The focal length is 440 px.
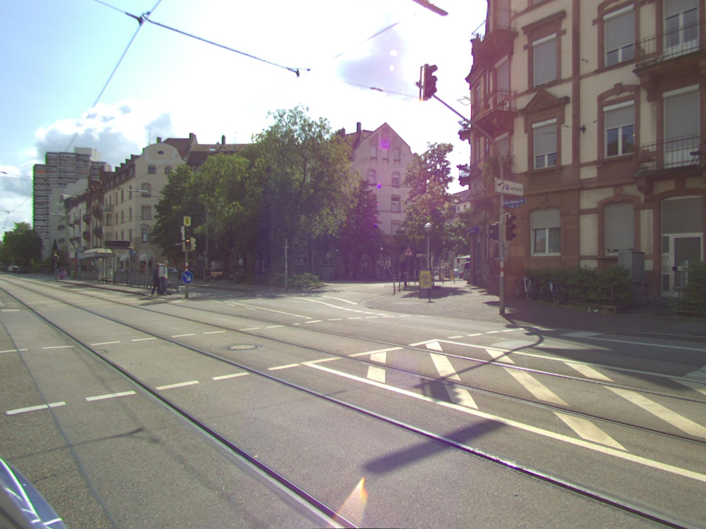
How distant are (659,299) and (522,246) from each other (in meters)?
5.69

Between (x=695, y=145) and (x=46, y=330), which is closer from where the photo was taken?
(x=46, y=330)

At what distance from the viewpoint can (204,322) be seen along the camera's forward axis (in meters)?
12.1

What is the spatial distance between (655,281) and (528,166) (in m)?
6.93

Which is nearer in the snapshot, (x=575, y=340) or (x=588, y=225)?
(x=575, y=340)

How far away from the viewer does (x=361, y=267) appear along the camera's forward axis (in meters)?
58.6

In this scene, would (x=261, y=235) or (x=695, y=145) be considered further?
(x=261, y=235)

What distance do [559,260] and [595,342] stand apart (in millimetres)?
11042

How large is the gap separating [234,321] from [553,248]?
14123mm

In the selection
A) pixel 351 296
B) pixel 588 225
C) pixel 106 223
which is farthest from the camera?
pixel 106 223

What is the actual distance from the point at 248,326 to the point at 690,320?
1116 centimetres

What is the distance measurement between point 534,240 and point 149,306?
1636 centimetres

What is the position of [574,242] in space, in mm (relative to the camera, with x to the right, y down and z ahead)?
(9174, -899, 17923)

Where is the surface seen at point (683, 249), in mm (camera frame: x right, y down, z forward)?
(11830, -523, 15390)

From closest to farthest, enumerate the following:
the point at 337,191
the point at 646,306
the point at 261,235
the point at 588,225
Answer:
the point at 646,306 < the point at 588,225 < the point at 337,191 < the point at 261,235

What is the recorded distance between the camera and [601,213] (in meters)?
17.3

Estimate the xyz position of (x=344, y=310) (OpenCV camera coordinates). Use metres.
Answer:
(-0.29, 1.55, 15.28)

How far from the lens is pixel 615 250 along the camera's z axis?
56.3 feet

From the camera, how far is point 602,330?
10.4 m

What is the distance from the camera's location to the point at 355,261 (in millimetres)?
58444

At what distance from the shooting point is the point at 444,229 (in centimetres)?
2712

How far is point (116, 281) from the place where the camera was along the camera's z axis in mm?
35419

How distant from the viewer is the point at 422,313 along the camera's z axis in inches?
589
